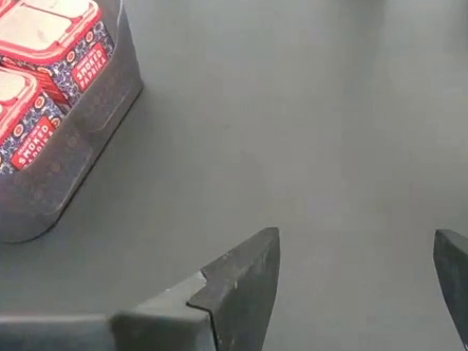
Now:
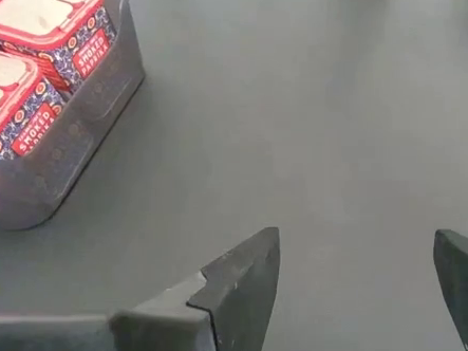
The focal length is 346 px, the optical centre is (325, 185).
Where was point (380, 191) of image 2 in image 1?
[378, 197]
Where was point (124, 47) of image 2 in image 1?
[122, 59]
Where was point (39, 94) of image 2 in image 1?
[38, 108]
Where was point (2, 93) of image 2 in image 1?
[1, 108]
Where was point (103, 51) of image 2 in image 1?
[101, 63]
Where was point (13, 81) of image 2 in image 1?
[12, 96]
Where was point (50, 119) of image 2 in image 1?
[48, 133]
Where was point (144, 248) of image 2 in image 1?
[143, 259]
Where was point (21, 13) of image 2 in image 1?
[21, 28]
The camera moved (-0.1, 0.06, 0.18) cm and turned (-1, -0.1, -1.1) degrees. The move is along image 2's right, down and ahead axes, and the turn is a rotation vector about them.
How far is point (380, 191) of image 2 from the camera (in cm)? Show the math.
Same point in image 1: (378, 197)
Lens distortion: small
With the camera's turn undone = (378, 197) rotated by (1, 0.1, 1.1) degrees = (378, 192)
Shift in x = 378 - 380 = -2 px, too small to triangulate
Estimated depth ≈ 30.5 cm
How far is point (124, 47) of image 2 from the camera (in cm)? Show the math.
Same point in image 1: (122, 59)
Lens distortion: small
With the camera's turn undone = (122, 59) rotated by (1, 0.1, 1.1) degrees = (124, 48)
Shift in y = 48 - 47 = 1 px, too small to triangulate
Estimated depth ≈ 27.1 cm
